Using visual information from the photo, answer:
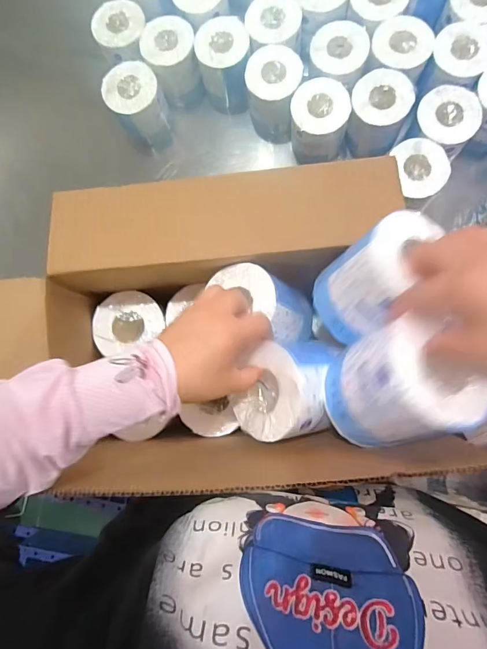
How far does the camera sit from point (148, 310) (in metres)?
0.54

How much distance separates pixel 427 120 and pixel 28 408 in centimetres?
70.6

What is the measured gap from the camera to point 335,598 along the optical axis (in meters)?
0.21

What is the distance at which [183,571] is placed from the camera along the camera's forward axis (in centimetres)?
20.9

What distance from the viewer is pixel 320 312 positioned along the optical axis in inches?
16.52

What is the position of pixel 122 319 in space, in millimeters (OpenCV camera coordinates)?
(-164, -7, 535)

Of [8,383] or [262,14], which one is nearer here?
[8,383]

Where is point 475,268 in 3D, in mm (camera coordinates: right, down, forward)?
(162, -39, 276)

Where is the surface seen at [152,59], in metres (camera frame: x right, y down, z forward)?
(-0.160, -0.469, 0.698)

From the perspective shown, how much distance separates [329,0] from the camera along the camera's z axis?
26.70 inches

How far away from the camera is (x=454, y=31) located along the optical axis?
0.65 meters

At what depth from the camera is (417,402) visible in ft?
0.94

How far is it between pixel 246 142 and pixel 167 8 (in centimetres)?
28.4

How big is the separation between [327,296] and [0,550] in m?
0.32

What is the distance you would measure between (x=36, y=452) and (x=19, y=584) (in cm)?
11.0

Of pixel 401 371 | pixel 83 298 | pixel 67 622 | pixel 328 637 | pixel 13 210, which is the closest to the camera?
pixel 67 622

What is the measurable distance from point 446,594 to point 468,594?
0.52 inches

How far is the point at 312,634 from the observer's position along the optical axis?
19.2cm

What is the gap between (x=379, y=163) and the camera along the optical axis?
0.43 m

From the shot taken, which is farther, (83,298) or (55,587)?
(83,298)

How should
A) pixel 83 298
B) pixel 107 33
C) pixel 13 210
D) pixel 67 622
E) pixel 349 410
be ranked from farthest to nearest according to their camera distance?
pixel 13 210, pixel 107 33, pixel 83 298, pixel 349 410, pixel 67 622

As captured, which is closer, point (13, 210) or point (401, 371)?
point (401, 371)

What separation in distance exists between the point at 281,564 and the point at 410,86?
2.364 feet
